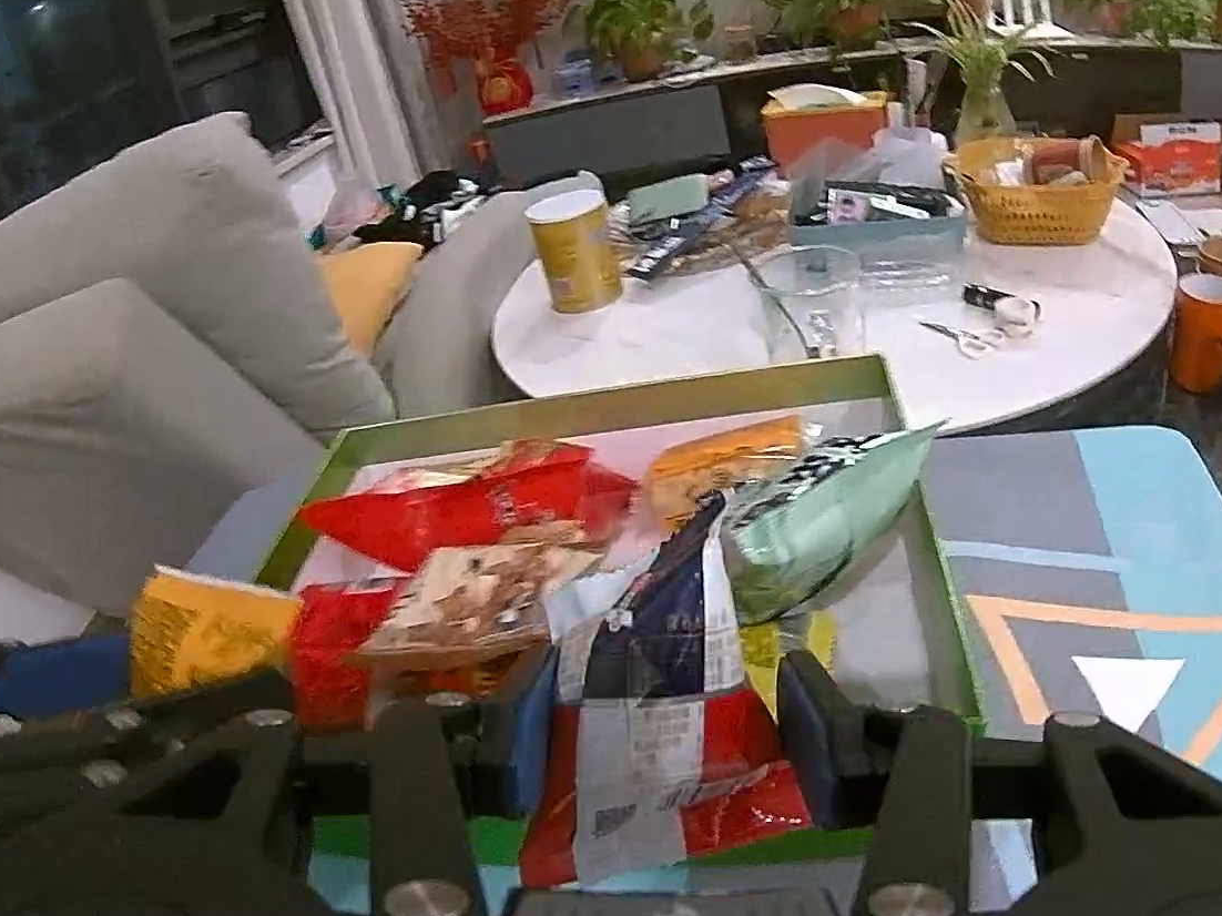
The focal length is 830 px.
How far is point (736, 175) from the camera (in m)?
1.00
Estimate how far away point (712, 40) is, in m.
2.12
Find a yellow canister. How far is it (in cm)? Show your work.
Position in the image: (570, 229)
Endpoints: (561, 195), (596, 308)
Size in pixels = √((596 - 561)² + (308 - 195)²) = 118 px
Real size ≈ 12.8 cm
Distance = focal length × real size / size in pixels = 830 × 12.8 / 118 = 90.0 cm
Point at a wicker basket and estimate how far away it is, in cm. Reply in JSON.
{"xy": [1007, 213], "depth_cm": 76.9}
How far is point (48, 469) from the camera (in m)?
0.49
